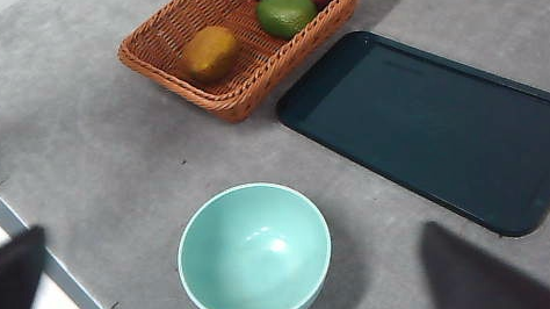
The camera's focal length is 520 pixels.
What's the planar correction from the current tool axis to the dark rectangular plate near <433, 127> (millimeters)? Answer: To line the gripper up with the dark rectangular plate near <433, 127> in its own frame, it should move 194 millimeters to the right and 125 millimeters down.
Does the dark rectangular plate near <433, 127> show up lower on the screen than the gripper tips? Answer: No.
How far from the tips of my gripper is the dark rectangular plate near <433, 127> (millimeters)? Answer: Around 432 millimeters to the dark rectangular plate near <433, 127>.
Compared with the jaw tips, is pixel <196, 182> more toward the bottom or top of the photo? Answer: Pixel <196, 182> is closer to the top edge than the jaw tips.
